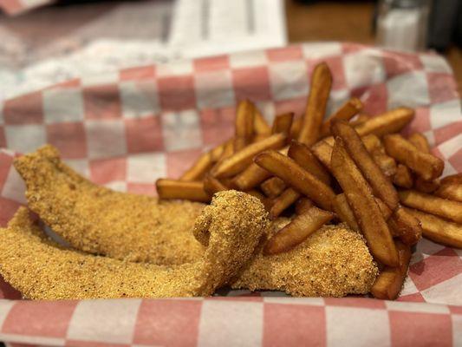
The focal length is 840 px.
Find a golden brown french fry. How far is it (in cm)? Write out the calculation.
Pixel: (363, 206)
Edges: (335, 139), (392, 265)
Span in the image = sqrt((392 - 335)^2 + (265 - 139)^2) = 138 px
True span: about 6.6 cm
Depth = focal length * true span / span in the image = 840 * 6.6 / 138 = 40.2 cm
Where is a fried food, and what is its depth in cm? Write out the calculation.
Pixel: (174, 245)
Edges: (29, 198), (372, 278)
Span in the image = sqrt((372 - 29)^2 + (278 - 198)^2) = 352 px
True span: about 18.5 cm
Depth = focal length * true span / span in the image = 840 * 18.5 / 352 = 44.1 cm
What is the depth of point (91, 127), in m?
0.539
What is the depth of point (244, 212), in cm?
39.0
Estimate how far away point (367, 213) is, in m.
0.402
